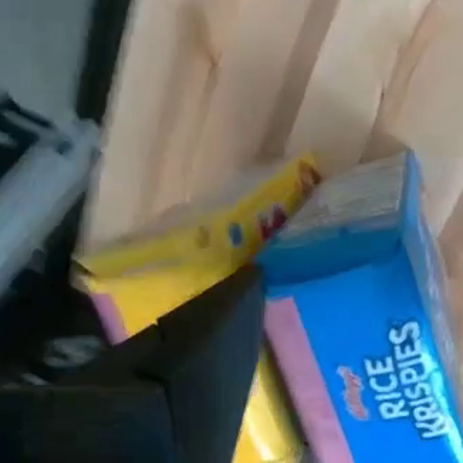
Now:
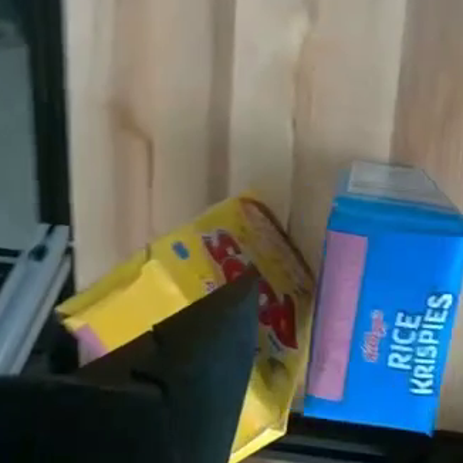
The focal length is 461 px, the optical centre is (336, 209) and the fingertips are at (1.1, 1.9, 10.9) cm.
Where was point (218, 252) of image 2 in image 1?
[269, 232]
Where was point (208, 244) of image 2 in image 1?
[263, 226]
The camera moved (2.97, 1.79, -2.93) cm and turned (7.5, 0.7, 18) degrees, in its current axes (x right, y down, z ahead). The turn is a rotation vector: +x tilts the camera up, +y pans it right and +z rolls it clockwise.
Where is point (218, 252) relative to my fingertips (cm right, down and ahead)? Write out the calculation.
Same point in image 1: (269, 232)
Lens distortion: small
With the camera's turn undone = (269, 232) rotated by (-7.5, -0.7, -18) degrees = (282, 313)
Disparity in x = 282 - 218 = 64 px
Pixels from centre = 282 - 336 = -54 px
Depth = (focal length * move right - pixels from centre * move ahead) / disparity = (461 * 2.97 - (-54) * (-2.93)) / 64 = (1369.17 - 158.22) / 64 = 1210.95 / 64 = 18.9 cm
Right of the camera = (x - centre x) * depth / focal length = (218 - 336) * 18.9 / 461 = -4.8 cm
Down from the camera = (y - centre y) * depth / focal length = (252 - 209) * 18.9 / 461 = 1.8 cm
From the fingertips = (right, down, depth) - fingertips = (-4.8, 1.8, 18.9) - (1.1, 1.9, 10.9) = (-5.9, -0.1, 8.0) cm
Between the fingers? no
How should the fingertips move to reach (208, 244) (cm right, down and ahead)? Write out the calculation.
Same point in image 1: (263, 226)
Lens distortion: small
With the camera's turn undone = (263, 226) rotated by (-7.5, -0.7, -18) degrees = (275, 309)
Disparity in x = 275 - 208 = 67 px
Pixels from centre = 275 - 336 = -61 px
Depth = (focal length * move right - pixels from centre * move ahead) / disparity = (461 * 2.97 - (-61) * (-2.93)) / 67 = (1369.17 - 178.73) / 67 = 1190.44 / 67 = 17.8 cm
Right of the camera = (x - centre x) * depth / focal length = (208 - 336) * 17.8 / 461 = -4.9 cm
Down from the camera = (y - centre y) * depth / focal length = (244 - 209) * 17.8 / 461 = 1.4 cm
From the fingertips = (right, down, depth) - fingertips = (-4.9, 1.4, 17.8) - (1.1, 1.9, 10.9) = (-6.0, -0.5, 6.9) cm
Between the fingers? no
